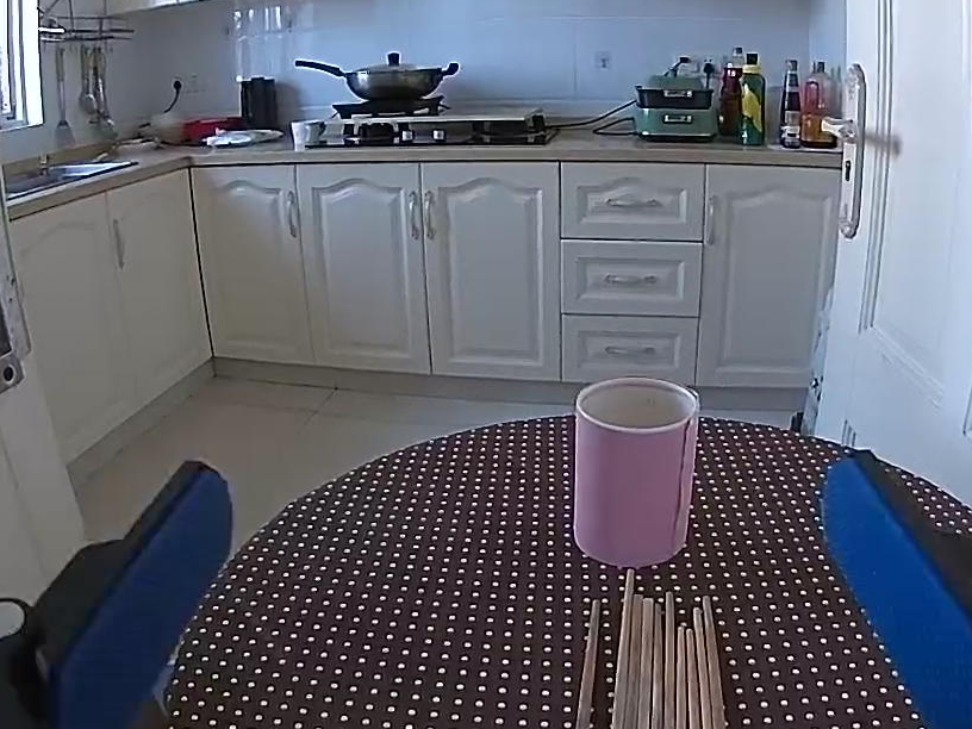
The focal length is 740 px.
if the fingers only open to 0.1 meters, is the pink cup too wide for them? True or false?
False
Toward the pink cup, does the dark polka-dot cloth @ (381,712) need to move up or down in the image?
Up
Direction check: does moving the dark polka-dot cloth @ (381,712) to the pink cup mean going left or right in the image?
Right
